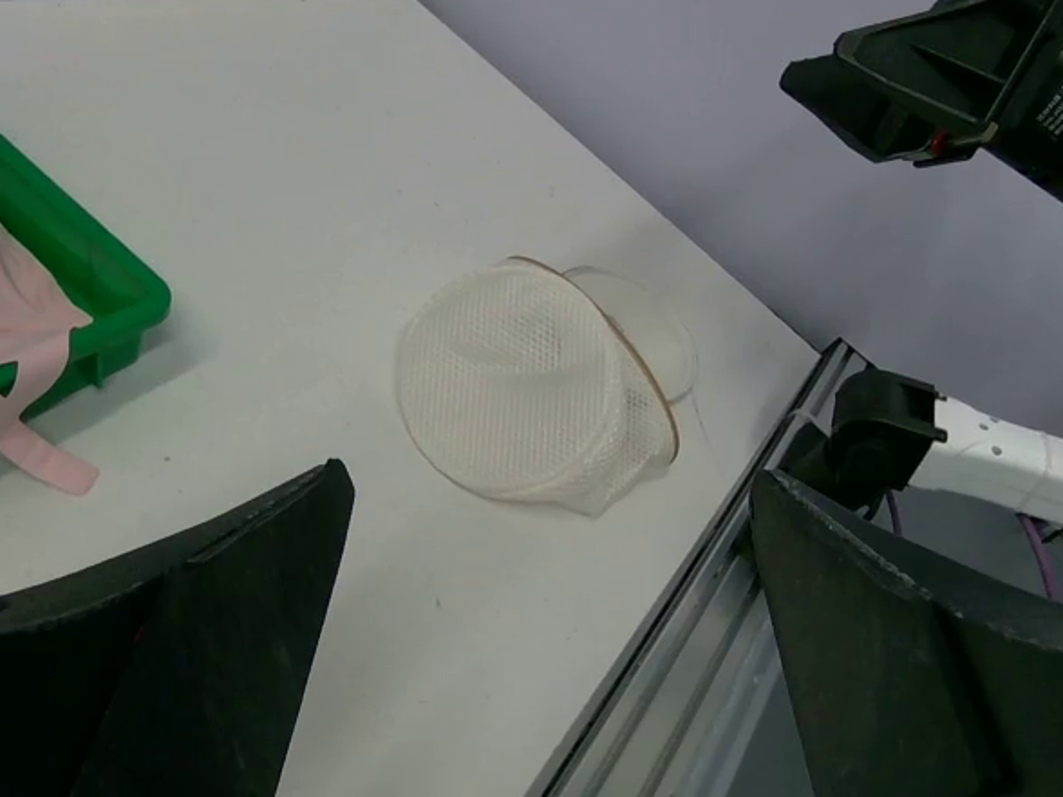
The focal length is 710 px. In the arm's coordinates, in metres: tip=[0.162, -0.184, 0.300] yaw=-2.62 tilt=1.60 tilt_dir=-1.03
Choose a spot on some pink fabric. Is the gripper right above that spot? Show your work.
Pink fabric: at (38, 315)
Going straight down, the gripper lands at: (302, 779)
Gap right in the picture ≈ -0.207 m
Gap up in the picture ≈ 0.206 m
Picture right, in the arm's axes = (cos(yaw), sin(yaw)) = (cos(-2.62), sin(-2.62)) = (-0.867, -0.498)
Picture up, in the arm's axes = (-sin(yaw), cos(yaw)) = (0.498, -0.867)
Move = gap right * picture right + gap up * picture up = -0.207 * (-0.867, -0.498) + 0.206 * (0.498, -0.867) = (0.282, -0.076) m
New position = tip + move = (0.162, -0.184) + (0.282, -0.076) = (0.444, -0.260) m
Distance to move = sqrt(0.282^2 + (-0.076)^2) = 0.292 m
Lined up (within 0.02 m)? 0.292 >= 0.02, so no
